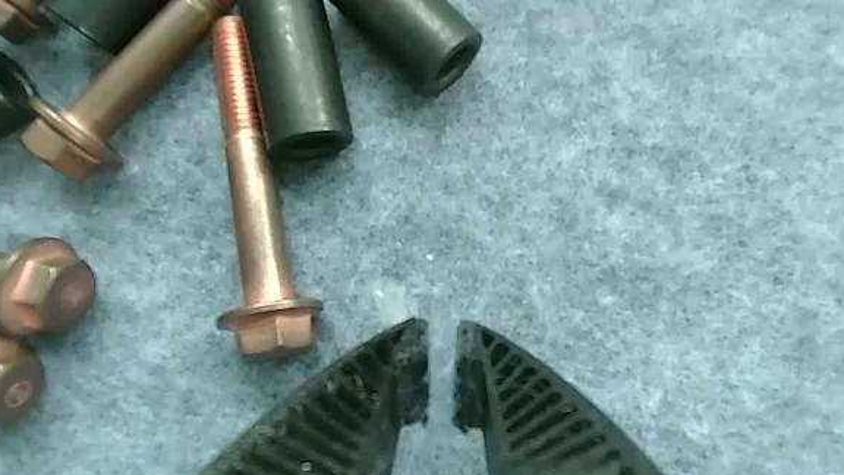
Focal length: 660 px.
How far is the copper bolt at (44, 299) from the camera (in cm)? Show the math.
Physical size ~ 1.9 cm
Endpoints: (37, 239), (49, 332)
Apparent size = sqrt((49 - 37)**2 + (332 - 239)**2) = 94 px
Depth = focal length * physical size / apparent size = 660 * 1.9 / 94 = 13.3 cm
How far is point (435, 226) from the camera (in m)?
0.142
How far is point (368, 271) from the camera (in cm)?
14.1
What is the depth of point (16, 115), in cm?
14.1
